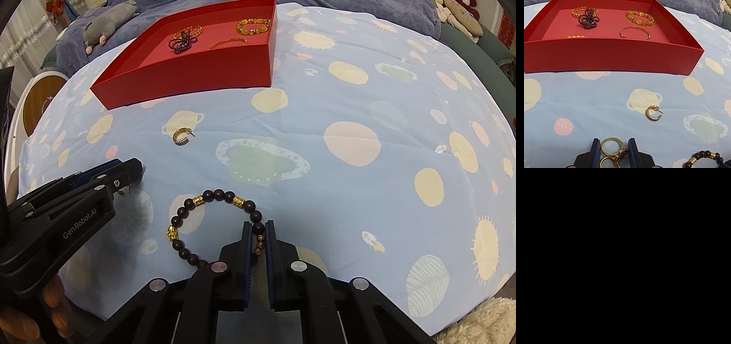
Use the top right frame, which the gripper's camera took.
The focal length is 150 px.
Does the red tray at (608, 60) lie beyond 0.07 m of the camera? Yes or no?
yes
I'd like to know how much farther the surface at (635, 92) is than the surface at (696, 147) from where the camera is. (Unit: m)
I'd say 0.034 m.
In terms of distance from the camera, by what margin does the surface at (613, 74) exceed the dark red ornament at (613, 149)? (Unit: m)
0.061 m.
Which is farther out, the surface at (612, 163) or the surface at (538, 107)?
I'd go with the surface at (538, 107).
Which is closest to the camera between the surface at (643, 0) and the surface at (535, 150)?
The surface at (535, 150).
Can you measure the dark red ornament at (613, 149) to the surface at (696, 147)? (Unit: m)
About 0.092 m.
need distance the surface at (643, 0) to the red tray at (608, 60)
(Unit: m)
Just about 0.256 m.
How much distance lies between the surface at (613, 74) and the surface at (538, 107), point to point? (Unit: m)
approx 0.097 m
